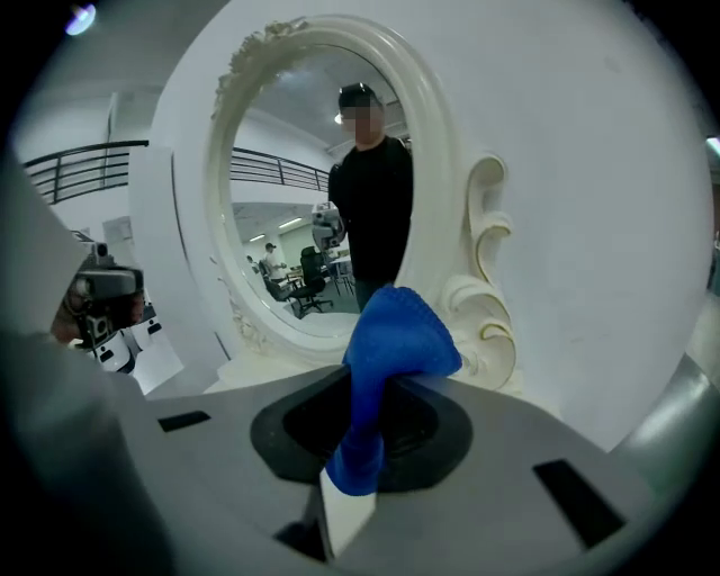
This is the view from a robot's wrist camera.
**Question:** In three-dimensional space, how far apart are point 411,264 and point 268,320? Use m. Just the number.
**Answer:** 0.341

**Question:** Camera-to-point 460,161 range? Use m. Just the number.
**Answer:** 0.125

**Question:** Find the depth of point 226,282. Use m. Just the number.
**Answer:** 0.388

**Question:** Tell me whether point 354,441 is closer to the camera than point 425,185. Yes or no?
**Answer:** Yes.

